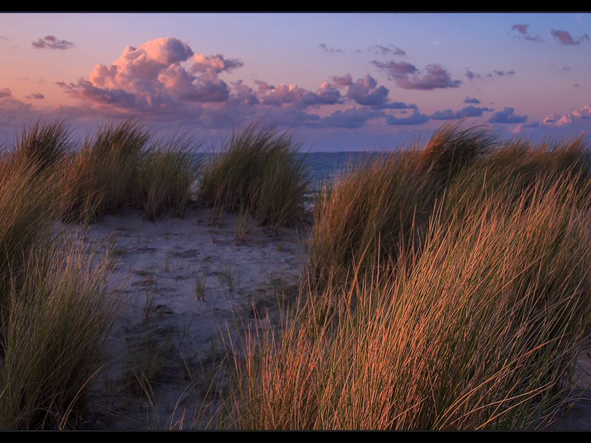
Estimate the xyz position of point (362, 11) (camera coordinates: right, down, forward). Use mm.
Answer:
(307, -962, 1873)

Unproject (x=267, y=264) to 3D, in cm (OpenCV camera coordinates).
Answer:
(-23, 36, 337)

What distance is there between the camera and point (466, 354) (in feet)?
4.06

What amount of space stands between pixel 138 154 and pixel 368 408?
4.75 metres

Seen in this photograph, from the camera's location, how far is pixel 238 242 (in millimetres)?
3836

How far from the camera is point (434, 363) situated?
1179 millimetres

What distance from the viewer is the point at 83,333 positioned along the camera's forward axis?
1715 mm

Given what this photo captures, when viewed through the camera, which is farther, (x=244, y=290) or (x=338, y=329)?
(x=244, y=290)

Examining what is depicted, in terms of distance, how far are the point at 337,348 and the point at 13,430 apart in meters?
1.18

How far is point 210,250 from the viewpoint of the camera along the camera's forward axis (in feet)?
12.0

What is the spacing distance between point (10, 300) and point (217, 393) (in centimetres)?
106

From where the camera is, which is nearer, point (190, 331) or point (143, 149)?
point (190, 331)

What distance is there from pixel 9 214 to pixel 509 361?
2541 millimetres

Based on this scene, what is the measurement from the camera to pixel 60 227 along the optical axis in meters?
2.73

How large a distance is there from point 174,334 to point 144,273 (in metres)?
0.95

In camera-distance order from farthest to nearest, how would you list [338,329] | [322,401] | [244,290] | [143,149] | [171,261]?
[143,149] → [171,261] → [244,290] → [338,329] → [322,401]

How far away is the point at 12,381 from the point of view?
4.72 ft

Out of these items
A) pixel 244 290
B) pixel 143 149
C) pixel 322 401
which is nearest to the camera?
pixel 322 401

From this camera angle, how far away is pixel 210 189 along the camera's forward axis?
4.93 meters

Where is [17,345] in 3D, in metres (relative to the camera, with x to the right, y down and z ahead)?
(-1.01, 0.45, 1.48)

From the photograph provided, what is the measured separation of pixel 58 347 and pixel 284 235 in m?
2.78

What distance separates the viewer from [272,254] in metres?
3.63

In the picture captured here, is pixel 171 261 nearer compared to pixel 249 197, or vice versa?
pixel 171 261
